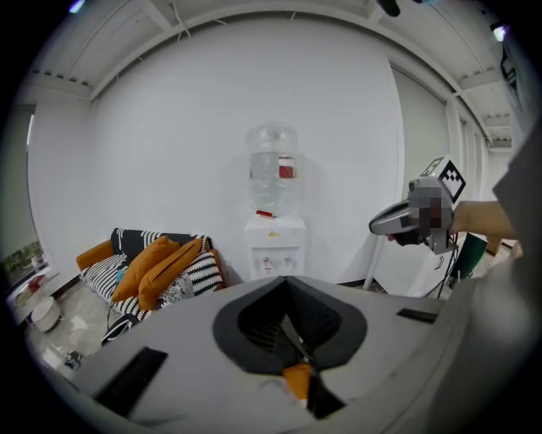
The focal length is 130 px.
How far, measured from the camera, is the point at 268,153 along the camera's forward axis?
531 mm

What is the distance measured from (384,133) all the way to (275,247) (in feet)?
3.856

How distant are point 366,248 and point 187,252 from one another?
137.9 centimetres

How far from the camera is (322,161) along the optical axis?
794 mm

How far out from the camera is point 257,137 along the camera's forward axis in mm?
520

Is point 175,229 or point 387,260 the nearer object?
point 387,260

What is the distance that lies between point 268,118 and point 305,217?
71.9cm

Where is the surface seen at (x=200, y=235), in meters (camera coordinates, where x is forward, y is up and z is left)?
(0.915, -0.168, 0.606)

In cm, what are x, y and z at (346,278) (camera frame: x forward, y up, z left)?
(104.7, -61.1, -66.0)

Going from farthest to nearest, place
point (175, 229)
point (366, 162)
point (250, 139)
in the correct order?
point (175, 229)
point (366, 162)
point (250, 139)

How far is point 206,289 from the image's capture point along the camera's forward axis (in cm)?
66.3

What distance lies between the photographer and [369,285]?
1010 millimetres

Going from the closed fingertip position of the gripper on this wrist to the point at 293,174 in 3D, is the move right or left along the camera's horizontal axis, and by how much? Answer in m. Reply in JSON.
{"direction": "right", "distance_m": 0.071}

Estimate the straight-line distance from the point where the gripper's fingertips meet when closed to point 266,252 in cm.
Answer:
53.6

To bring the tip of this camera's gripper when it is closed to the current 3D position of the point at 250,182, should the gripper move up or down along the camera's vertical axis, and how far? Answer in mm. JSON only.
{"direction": "up", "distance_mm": 208}

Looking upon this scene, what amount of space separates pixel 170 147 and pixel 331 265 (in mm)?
1622

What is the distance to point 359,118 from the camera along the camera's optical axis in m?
0.705

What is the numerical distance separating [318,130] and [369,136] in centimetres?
41.7

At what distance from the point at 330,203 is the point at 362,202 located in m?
0.274

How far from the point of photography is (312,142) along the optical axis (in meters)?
0.763

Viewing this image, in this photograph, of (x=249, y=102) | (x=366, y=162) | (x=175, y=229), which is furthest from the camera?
(x=175, y=229)

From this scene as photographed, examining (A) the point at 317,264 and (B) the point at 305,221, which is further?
(A) the point at 317,264

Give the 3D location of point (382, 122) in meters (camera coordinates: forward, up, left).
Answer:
(0.703, 0.726, -0.834)

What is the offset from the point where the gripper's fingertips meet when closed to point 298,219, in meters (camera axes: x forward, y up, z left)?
(0.567, 0.026, -0.108)

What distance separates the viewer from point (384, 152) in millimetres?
768

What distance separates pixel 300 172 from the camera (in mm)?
813
